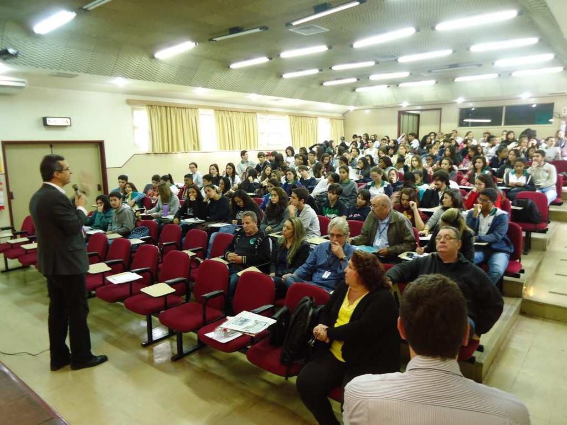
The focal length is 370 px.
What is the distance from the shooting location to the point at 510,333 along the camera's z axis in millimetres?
3365

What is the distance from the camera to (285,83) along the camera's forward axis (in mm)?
11492

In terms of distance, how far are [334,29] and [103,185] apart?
248 inches

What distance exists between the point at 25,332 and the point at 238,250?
225cm

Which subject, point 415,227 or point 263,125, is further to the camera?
point 263,125

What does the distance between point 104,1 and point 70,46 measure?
206 cm

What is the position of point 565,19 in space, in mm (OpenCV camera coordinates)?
(3647, -2501, 4820)

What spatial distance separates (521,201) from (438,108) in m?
10.6

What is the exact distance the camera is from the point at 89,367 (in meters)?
3.06

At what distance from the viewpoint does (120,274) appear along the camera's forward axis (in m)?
3.44

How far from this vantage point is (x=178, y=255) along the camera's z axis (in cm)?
374

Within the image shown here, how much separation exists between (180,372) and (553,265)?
438cm

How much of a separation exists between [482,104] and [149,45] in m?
11.5

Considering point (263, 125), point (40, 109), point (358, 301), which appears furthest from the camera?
point (263, 125)

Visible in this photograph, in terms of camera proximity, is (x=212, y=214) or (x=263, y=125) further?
(x=263, y=125)

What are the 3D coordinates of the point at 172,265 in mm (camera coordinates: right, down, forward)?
(-1115, 536, 3744)

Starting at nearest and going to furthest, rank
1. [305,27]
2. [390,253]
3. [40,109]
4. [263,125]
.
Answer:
[390,253] < [305,27] < [40,109] < [263,125]

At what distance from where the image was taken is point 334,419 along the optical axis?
218 cm

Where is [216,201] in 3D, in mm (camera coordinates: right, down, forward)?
(-1011, -164, 5648)

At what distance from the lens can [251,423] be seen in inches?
94.3

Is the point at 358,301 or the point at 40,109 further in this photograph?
the point at 40,109

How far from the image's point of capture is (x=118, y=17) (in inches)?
237

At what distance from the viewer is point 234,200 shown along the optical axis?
5.18 metres
